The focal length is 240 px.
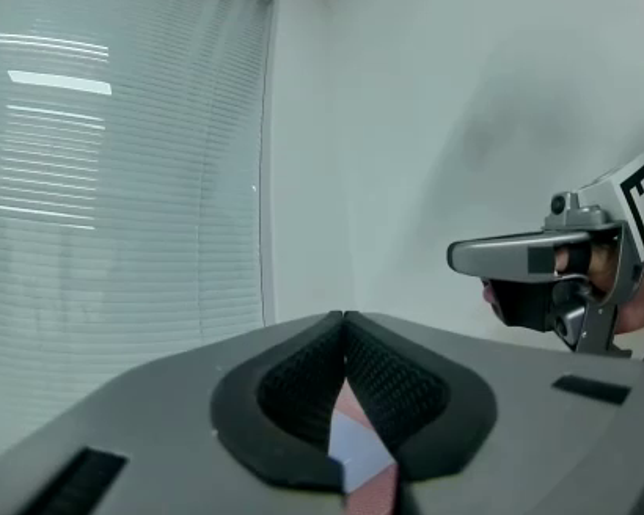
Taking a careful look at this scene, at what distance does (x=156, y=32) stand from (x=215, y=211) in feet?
1.99

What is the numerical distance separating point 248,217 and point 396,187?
420 mm

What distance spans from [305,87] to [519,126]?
71.3 cm

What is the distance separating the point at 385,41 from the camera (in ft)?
1.92

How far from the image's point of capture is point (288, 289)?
65.7cm

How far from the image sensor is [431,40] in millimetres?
465

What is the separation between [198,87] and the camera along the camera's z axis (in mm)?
531

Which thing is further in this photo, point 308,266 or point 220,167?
point 308,266

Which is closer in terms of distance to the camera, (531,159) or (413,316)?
(531,159)

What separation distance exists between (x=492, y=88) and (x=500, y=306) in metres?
0.54

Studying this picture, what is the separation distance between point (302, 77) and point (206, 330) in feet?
2.88

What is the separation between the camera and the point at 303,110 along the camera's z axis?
71.3 centimetres

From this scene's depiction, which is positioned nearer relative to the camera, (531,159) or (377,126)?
(531,159)

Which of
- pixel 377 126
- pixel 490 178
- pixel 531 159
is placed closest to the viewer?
pixel 531 159

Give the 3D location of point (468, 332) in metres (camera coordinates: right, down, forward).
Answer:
(0.334, 0.189, 0.506)

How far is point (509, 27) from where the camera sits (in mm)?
296

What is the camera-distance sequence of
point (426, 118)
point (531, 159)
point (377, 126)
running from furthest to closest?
point (377, 126) > point (426, 118) > point (531, 159)

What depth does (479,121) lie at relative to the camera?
0.43m

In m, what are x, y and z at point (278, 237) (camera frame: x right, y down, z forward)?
(-0.118, -0.051, 0.648)

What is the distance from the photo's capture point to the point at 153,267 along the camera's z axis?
0.49 m

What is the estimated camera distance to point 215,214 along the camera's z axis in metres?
0.57

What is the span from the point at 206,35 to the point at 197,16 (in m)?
0.10

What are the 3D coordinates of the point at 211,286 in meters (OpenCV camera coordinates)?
(-0.267, 0.078, 0.567)
